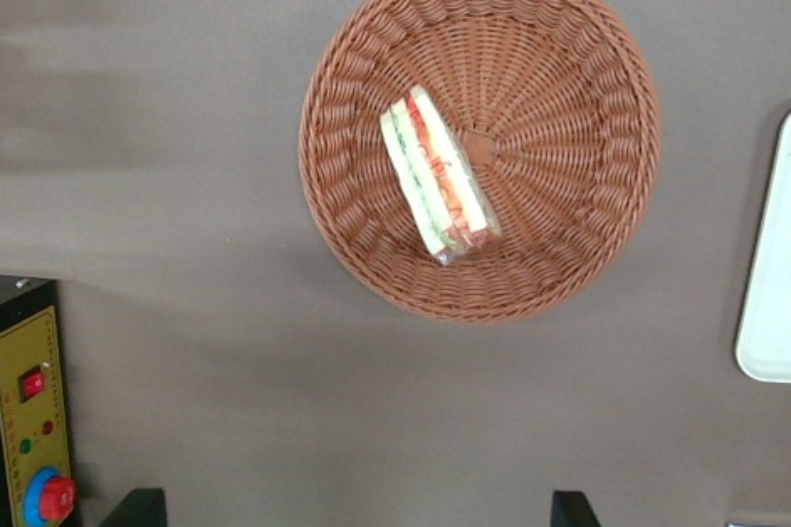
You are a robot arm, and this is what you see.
Along the approach vector, what's the offset from the TCP to the sandwich at (437, 178)? ~0.354 m.
Follow the gripper's pointing line: does it get within 0.04 m of the sandwich at (437, 178)? No.
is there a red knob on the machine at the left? yes, there is
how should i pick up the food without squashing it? grip it gently by the sides
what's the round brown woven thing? it's a wicker basket.
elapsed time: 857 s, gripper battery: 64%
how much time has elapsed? 857 s
